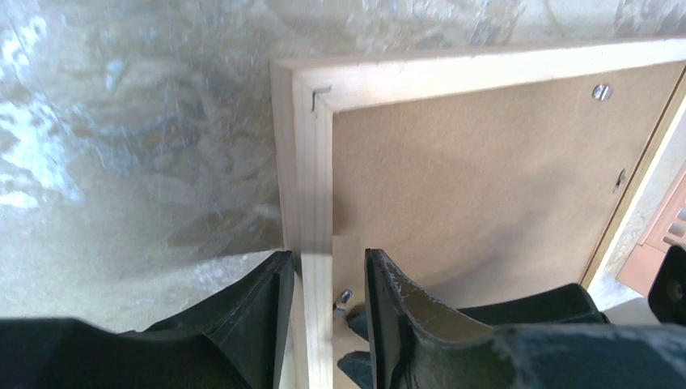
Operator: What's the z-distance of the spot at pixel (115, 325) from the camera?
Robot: Approximately 5.3 inches
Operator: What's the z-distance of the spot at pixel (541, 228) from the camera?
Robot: Approximately 10.4 inches
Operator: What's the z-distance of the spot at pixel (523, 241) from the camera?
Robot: Approximately 10.2 inches
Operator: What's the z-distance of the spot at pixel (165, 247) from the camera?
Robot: Approximately 5.1 inches
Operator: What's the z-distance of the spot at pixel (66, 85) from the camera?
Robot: Approximately 3.7 inches
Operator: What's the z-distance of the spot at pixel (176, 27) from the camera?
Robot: Approximately 4.0 inches
